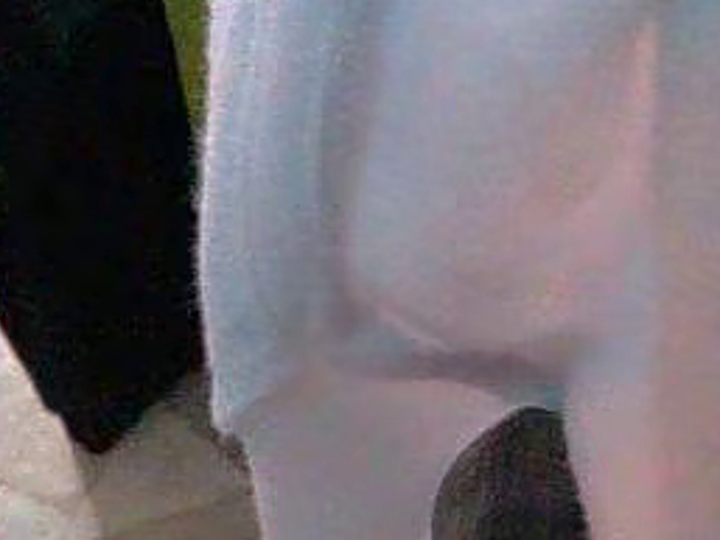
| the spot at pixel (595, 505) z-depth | 5.9 centimeters |
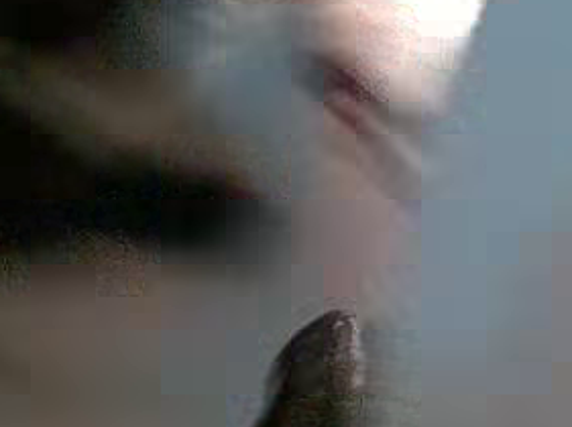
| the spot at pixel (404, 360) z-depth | 6.3 centimeters |
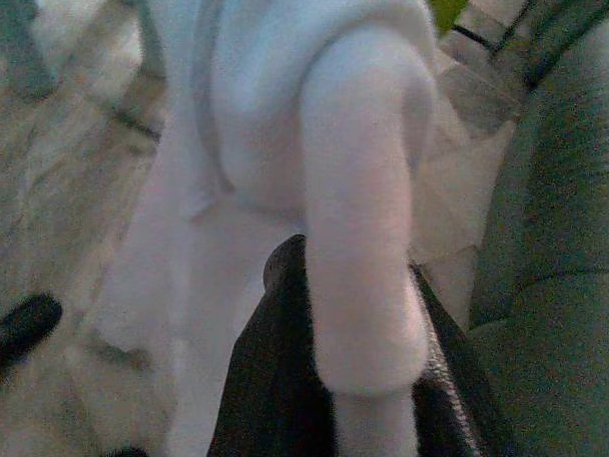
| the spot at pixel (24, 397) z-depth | 60.3 centimeters |
